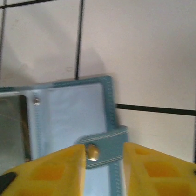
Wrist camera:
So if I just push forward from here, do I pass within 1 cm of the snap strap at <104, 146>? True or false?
False.
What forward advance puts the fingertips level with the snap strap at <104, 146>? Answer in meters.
0.034 m.
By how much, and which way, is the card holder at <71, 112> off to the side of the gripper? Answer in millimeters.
Left 27 mm.
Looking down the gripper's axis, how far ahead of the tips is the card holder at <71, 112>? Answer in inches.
2.7 in.
